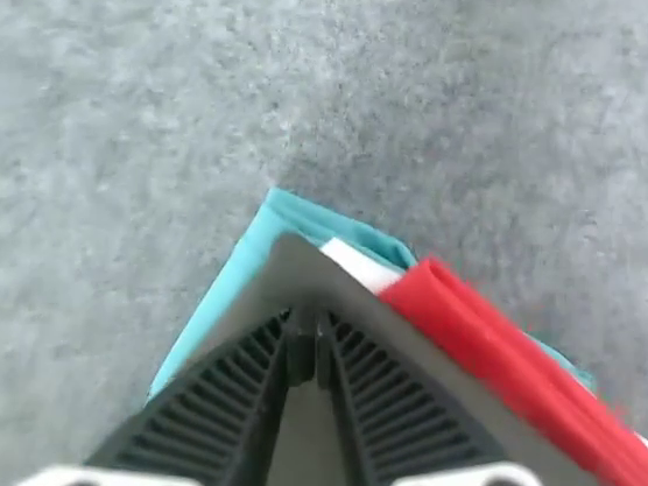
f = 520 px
Could you check which is nearer to the camera, the grey shirt at x=295, y=275 or the spot at x=567, y=142?
The grey shirt at x=295, y=275, by the look of it.
Is the spot at x=252, y=311 at less than 7.3cm from the camera?
no
What's the as-the-crow-flies distance from the spot at x=446, y=410 to the grey shirt at x=295, y=275? I need it in centimeters. Roughly is fine.
Roughly 5cm in a straight line.
depth of the spot at x=431, y=157
I need it in centimeters. Roughly is fine.
Maybe 18cm.
what is distance between the spot at x=252, y=311 and the spot at x=499, y=485
I need it in centimeters. Roughly is fine.
It comes to 7cm.
need distance the spot at x=352, y=392 to the spot at x=129, y=78
I need it in centimeters. Roughly is fine.
I get 12cm.
The spot at x=431, y=157 from the spot at x=567, y=142, distance? I need it in centimeters. Roughly is fine.
Roughly 5cm.
quick q: the spot at x=446, y=410 under 4cm from the cam?
no
